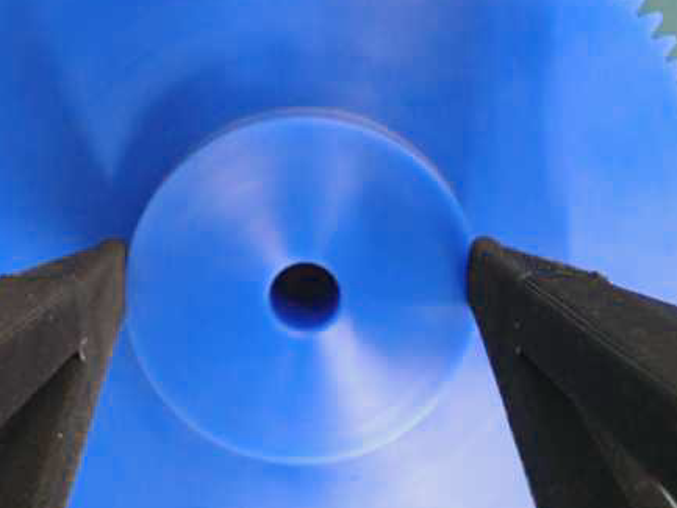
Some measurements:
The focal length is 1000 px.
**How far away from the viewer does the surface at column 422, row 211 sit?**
6.8 inches

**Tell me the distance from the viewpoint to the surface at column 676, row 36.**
7.2 inches

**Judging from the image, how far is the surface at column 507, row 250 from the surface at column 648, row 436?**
2.3 inches

